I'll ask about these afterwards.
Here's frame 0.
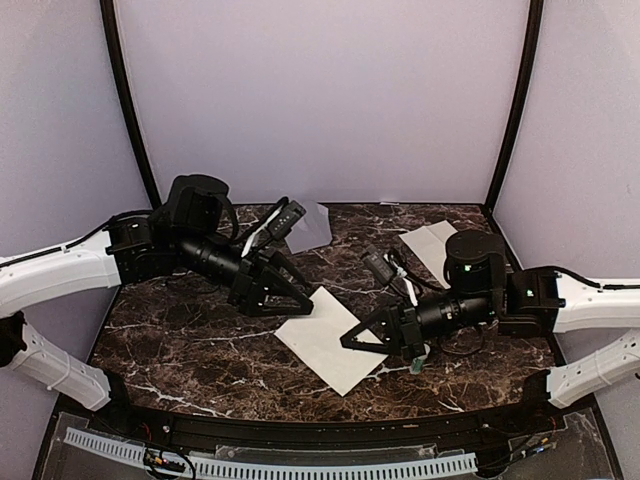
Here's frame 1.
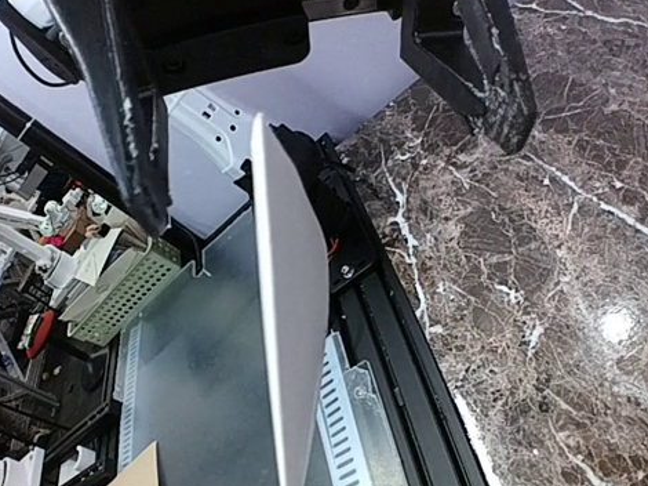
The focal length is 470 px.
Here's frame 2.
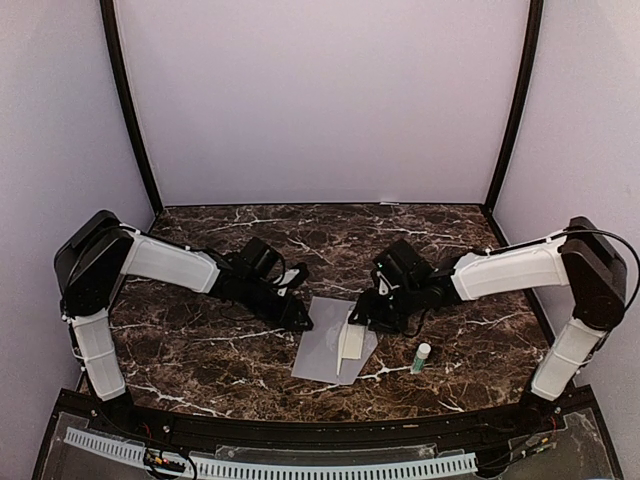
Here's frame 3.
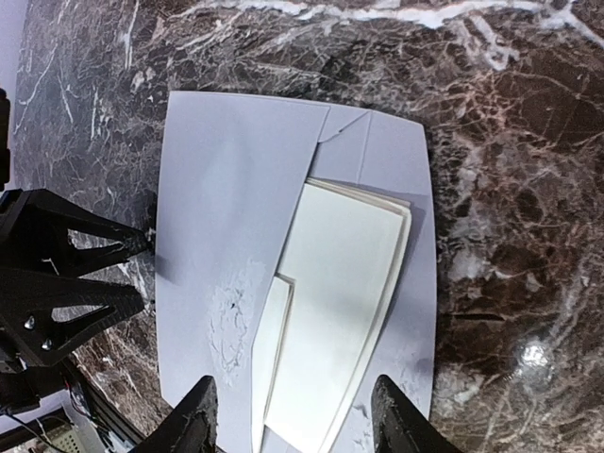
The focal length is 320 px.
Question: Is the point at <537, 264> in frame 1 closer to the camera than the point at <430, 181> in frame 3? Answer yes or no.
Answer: No.

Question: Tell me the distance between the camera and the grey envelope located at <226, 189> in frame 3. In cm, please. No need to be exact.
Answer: 14

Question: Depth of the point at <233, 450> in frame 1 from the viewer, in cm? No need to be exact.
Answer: 47

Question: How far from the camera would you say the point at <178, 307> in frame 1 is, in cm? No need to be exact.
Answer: 74

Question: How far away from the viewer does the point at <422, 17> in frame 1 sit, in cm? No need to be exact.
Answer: 13

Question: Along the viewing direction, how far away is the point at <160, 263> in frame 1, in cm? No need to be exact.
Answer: 78

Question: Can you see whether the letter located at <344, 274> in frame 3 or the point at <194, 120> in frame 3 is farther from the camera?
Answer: point at <194, 120> in frame 3

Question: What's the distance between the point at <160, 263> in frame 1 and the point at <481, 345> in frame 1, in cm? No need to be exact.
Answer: 58

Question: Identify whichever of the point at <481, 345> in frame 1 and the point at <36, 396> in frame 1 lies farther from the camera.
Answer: point at <36, 396> in frame 1

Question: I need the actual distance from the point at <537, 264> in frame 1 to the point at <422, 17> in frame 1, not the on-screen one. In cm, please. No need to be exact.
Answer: 29

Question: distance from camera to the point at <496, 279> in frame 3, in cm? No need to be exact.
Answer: 9

